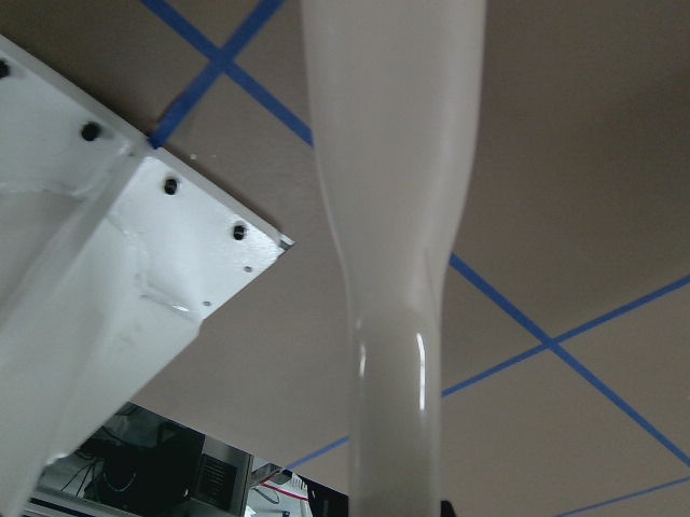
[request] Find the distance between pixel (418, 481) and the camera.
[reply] Close to 13.2 centimetres.
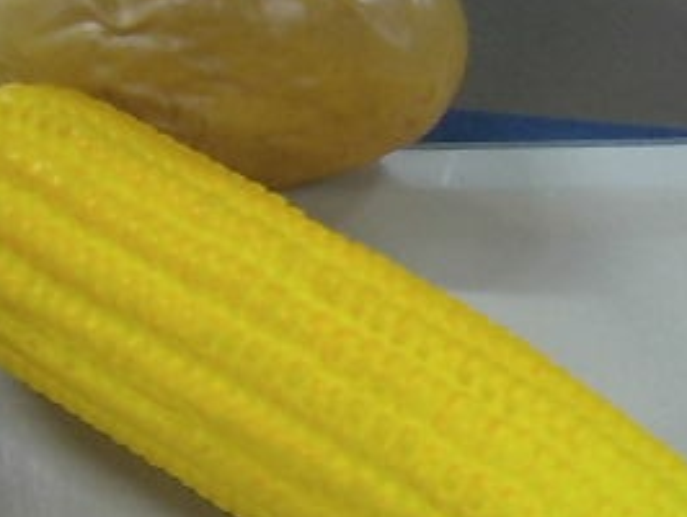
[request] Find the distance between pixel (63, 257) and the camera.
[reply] Close to 19.6 centimetres.
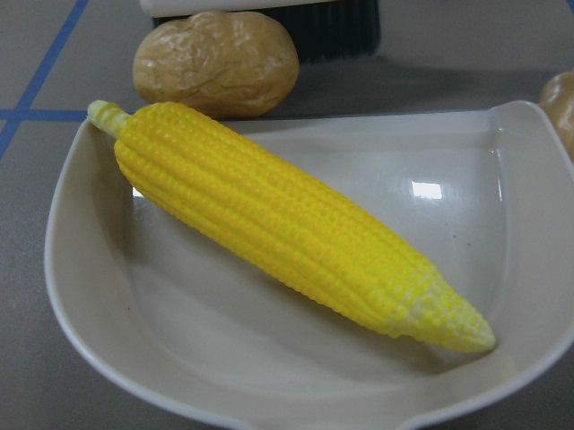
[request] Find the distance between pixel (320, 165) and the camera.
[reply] Close to 24.5 centimetres.
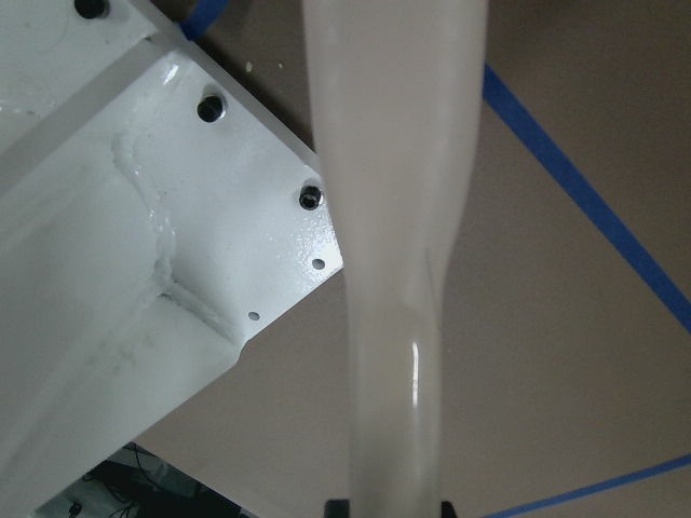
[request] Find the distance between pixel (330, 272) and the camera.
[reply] Close to 26.7 centimetres.
